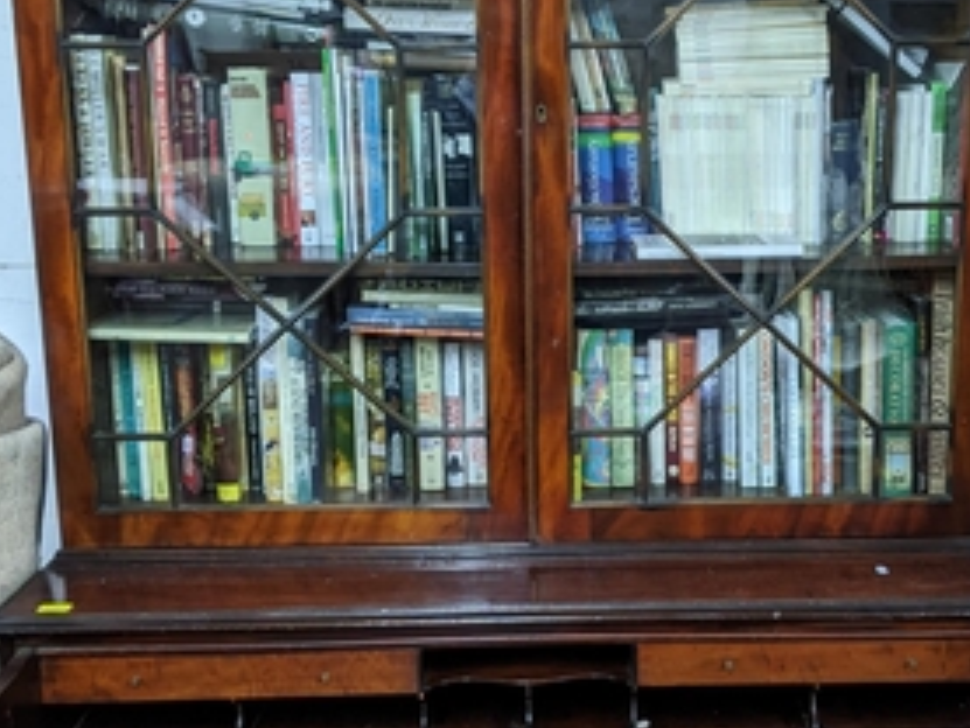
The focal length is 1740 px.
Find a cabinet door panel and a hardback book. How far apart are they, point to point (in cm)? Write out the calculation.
Cabinet door panel: pixel (278, 92), depth ≈ 222.3 cm
Hardback book: pixel (250, 155), depth ≈ 223.6 cm
Difference in the image plane ≈ 8.8 cm
Depth difference = 223.6 - 222.3 = 1.3 cm
Distance = √(difference in the image plane² + depth difference²) = √(8.8² + 1.3²) = 8.9 cm
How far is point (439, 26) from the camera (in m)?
2.180
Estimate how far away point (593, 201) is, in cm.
221.6
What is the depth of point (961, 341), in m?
2.252
